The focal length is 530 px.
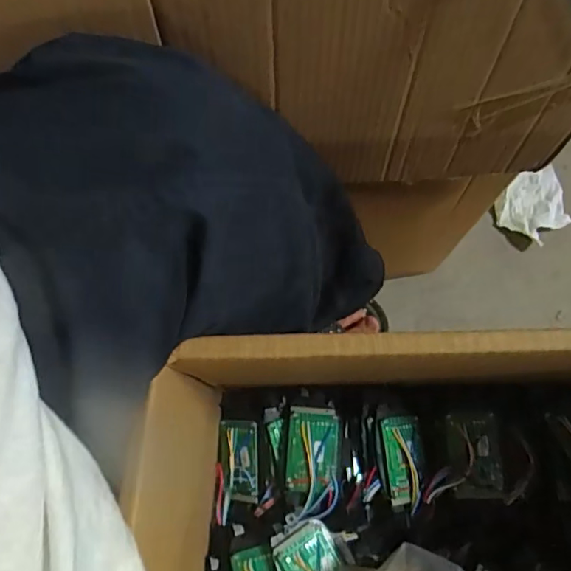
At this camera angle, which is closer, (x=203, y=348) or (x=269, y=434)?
(x=203, y=348)

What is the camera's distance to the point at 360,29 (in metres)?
0.290

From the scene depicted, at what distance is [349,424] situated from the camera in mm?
546

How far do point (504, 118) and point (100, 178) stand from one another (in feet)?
0.903

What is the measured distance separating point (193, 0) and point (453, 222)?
1.185 ft

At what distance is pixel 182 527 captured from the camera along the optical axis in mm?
359

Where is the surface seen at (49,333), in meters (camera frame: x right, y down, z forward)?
(-0.101, 0.021, 0.228)

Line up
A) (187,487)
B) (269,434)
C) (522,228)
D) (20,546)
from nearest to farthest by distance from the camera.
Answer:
(20,546) → (187,487) → (269,434) → (522,228)

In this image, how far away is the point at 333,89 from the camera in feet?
1.109

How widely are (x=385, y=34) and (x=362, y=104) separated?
0.191 ft

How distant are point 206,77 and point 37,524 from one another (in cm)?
19.6

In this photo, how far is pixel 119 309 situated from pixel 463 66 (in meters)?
0.243

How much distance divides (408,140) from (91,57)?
22.6cm

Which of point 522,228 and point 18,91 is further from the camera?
point 522,228

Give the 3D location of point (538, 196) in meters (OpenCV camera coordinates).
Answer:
(0.344, -0.121, 0.725)

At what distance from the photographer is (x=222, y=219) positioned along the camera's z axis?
0.755ft

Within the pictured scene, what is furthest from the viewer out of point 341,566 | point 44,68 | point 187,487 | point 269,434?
point 269,434

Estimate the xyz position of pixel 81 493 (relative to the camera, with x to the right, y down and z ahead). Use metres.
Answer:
(-0.088, 0.089, 0.228)

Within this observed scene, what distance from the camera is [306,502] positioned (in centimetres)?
51.8

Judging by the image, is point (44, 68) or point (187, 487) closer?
point (44, 68)

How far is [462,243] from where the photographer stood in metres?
0.746

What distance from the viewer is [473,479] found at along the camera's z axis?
50.0 centimetres

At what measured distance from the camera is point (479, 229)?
2.412ft
